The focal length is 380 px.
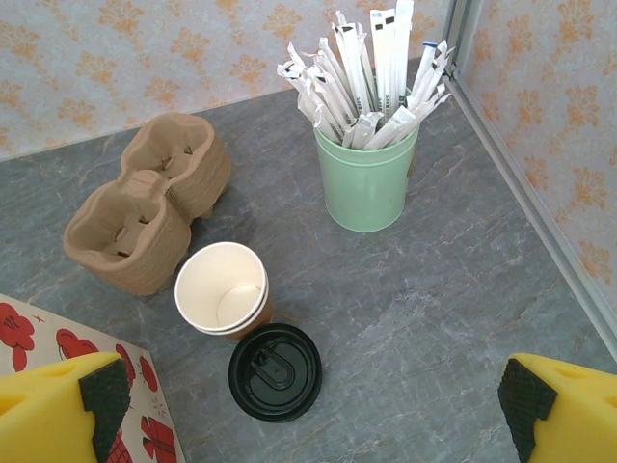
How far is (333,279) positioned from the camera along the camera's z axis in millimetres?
458

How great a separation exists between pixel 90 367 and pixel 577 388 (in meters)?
0.098

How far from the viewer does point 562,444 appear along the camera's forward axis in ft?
0.233

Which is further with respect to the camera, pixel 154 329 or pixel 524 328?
pixel 154 329

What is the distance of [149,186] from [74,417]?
37.7cm

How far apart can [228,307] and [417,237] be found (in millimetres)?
245

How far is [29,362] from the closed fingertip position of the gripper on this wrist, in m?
0.245

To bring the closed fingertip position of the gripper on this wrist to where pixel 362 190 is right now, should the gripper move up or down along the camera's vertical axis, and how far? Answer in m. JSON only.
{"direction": "up", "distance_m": 0.076}

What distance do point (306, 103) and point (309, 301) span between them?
23.3 centimetres

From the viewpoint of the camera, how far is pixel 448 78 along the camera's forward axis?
642 millimetres

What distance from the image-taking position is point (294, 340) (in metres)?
0.381

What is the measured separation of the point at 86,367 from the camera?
3.14 inches

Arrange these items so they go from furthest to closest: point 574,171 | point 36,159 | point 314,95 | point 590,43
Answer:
point 36,159, point 574,171, point 590,43, point 314,95

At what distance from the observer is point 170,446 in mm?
365

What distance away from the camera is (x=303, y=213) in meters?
0.509

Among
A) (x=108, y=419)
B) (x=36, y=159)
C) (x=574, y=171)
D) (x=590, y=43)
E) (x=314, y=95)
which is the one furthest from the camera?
(x=36, y=159)

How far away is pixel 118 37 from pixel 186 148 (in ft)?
0.657

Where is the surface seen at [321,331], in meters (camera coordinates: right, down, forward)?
(0.010, 0.117, 0.429)

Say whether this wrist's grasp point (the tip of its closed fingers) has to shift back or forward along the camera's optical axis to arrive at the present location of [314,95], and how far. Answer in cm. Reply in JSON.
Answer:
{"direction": "forward", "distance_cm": 21.3}

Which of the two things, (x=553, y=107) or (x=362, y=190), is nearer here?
(x=362, y=190)

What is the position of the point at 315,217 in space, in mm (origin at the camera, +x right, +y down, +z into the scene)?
(4, -14, 503)

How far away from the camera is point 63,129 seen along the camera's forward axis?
2.050 feet

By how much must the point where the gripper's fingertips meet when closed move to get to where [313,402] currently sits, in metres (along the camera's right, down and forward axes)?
(0.001, 0.135, 0.272)

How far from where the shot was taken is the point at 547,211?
52.4cm

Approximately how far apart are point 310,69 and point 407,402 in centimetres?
33.5

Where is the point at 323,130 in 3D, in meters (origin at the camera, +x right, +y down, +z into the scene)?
(0.010, -0.091, 0.353)

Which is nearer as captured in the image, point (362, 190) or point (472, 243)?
point (362, 190)
